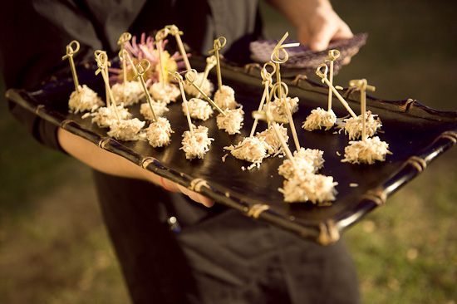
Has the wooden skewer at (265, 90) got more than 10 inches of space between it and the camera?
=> Yes
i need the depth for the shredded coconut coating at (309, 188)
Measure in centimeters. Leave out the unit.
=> 55.7
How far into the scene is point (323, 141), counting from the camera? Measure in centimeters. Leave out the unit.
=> 64.8
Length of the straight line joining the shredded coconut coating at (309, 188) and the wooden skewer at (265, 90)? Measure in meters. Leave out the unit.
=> 0.138
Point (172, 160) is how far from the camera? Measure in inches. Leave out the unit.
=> 25.5
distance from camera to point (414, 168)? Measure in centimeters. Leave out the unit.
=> 56.5
